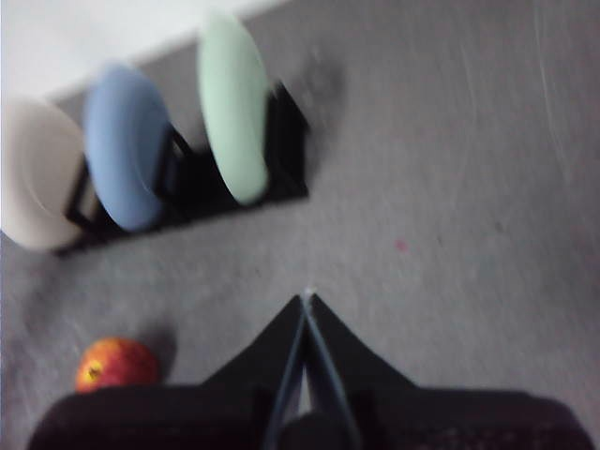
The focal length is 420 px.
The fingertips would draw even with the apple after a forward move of 23 centimetres.
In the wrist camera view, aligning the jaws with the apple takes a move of 19 centimetres to the left and 21 centimetres down.
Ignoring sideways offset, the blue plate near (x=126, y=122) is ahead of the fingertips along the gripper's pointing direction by 32 centimetres.
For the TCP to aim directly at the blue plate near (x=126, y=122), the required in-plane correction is 18 centimetres to the left and 1 centimetre up.
